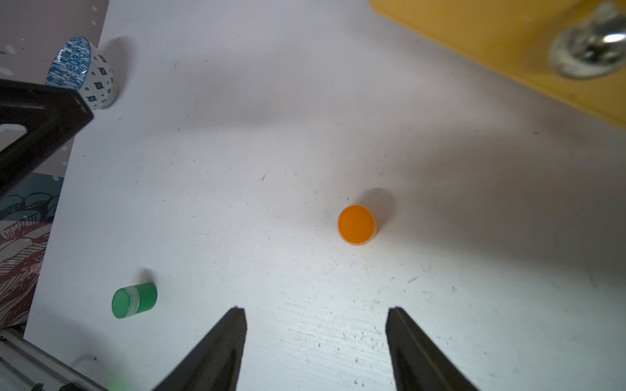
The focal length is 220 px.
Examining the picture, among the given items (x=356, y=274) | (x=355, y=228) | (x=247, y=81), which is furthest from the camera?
(x=247, y=81)

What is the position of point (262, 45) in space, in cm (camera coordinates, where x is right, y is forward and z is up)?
(-7.0, 30.0, 18.8)

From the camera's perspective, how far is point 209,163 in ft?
0.981

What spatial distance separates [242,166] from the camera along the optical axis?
28.0 centimetres

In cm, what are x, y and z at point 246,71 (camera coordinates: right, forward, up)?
(-9.2, 30.2, 15.5)

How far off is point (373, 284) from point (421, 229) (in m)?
0.066

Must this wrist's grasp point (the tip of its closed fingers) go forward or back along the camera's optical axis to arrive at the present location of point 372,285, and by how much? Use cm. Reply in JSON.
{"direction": "forward", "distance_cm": 11.5}

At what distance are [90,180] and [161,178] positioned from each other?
0.580 feet

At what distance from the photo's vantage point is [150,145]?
34.4 cm

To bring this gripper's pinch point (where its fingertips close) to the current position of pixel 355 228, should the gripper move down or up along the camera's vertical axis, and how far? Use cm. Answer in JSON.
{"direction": "up", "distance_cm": 2.2}

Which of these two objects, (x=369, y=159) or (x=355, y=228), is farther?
(x=369, y=159)

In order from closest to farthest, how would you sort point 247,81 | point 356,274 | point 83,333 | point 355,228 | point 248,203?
point 355,228 < point 356,274 < point 248,203 < point 247,81 < point 83,333

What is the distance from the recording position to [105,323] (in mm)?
317

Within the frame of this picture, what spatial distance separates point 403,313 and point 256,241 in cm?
19.6

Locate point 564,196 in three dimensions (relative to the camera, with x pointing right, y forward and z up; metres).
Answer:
(0.199, 0.174, -0.003)

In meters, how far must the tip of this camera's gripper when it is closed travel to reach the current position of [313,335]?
0.150

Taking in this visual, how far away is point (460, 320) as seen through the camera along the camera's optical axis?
0.184 meters

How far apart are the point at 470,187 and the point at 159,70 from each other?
1.542 ft

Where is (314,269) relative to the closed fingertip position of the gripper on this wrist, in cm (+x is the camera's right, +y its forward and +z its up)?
(-0.1, 13.5, -2.4)

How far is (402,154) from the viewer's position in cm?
22.0

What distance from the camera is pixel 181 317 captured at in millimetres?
276

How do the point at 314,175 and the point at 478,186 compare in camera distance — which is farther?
the point at 314,175

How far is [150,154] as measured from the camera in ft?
1.119

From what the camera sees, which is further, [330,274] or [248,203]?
[248,203]

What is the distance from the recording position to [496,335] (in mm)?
175

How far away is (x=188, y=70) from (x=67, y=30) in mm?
357

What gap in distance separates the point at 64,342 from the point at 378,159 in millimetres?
527
